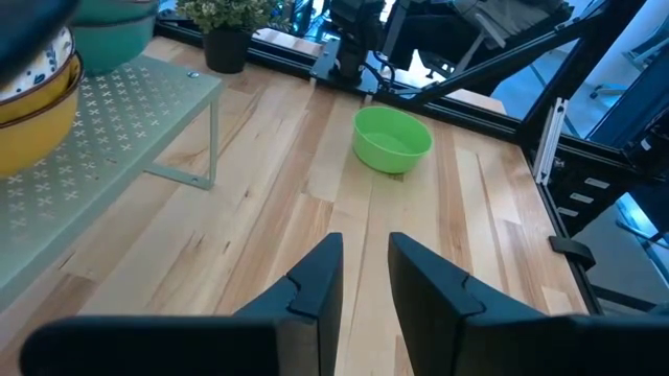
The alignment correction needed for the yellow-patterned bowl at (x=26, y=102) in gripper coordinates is 14.0 centimetres to the left and 4.2 centimetres up.
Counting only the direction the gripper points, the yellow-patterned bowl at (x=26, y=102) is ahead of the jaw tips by 4.7 centimetres.
